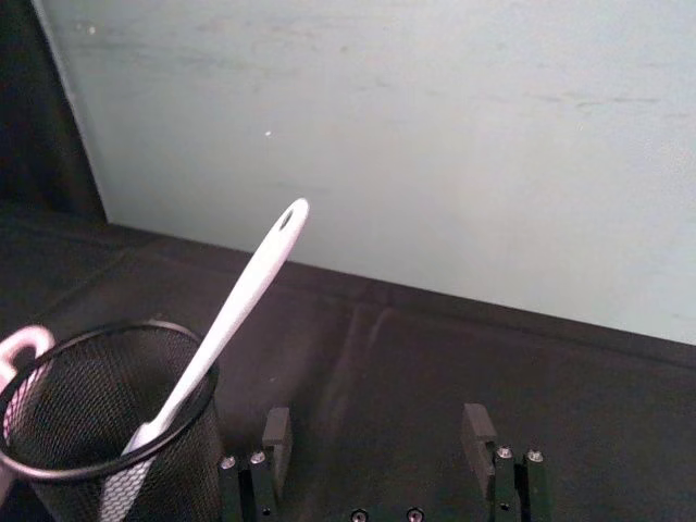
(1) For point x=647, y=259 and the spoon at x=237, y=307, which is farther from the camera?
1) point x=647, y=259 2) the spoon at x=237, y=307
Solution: 1)
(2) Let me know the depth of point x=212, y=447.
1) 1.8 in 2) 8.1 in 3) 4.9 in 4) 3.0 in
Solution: 2)
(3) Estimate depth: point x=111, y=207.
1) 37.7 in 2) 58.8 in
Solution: 1)
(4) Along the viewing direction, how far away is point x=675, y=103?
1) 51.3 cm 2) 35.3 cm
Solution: 1)
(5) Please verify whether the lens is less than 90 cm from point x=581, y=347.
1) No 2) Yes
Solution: 2)
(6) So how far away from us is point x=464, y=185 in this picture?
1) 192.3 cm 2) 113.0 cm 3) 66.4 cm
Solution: 3)
